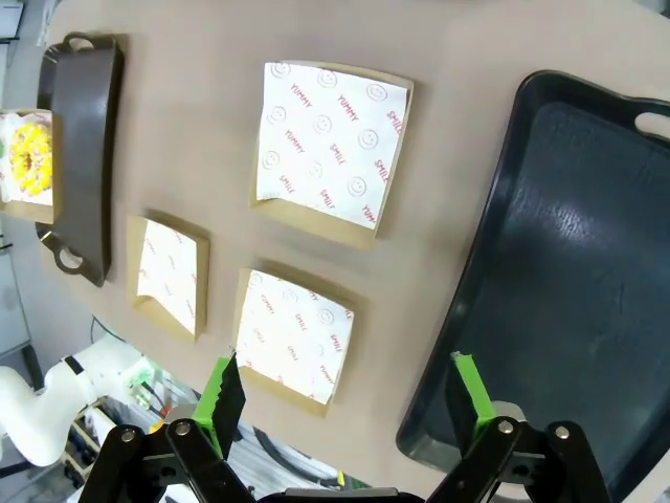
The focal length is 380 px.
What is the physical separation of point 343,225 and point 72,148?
1.650ft

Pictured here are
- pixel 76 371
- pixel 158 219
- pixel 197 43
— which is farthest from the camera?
pixel 76 371

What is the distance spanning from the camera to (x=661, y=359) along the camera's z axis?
0.836ft

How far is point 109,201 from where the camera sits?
492mm

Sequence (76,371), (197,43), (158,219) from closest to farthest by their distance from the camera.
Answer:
(197,43)
(158,219)
(76,371)

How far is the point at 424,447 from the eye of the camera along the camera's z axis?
36.6cm

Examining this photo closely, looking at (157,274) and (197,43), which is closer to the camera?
(197,43)

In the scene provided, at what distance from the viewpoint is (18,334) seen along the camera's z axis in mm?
2943

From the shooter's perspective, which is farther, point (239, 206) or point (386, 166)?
point (239, 206)

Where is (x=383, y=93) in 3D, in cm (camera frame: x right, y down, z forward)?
(3.6, -13.8, 29.4)

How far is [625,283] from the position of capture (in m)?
0.26

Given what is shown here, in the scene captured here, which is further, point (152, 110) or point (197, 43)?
point (152, 110)

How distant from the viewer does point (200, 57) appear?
1.195ft

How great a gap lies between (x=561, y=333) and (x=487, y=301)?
0.250 feet

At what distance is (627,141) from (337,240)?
0.27 metres

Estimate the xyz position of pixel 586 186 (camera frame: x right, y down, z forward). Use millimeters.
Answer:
(196, -59, 255)

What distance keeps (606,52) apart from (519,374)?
291mm

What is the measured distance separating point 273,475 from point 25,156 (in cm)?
76.0

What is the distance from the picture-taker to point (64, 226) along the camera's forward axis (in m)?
0.58

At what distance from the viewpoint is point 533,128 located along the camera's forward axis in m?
0.26

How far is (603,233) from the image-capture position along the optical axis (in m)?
0.26

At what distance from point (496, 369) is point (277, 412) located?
281 mm

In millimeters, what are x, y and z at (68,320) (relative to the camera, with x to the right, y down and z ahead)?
(-2139, 470, 2436)
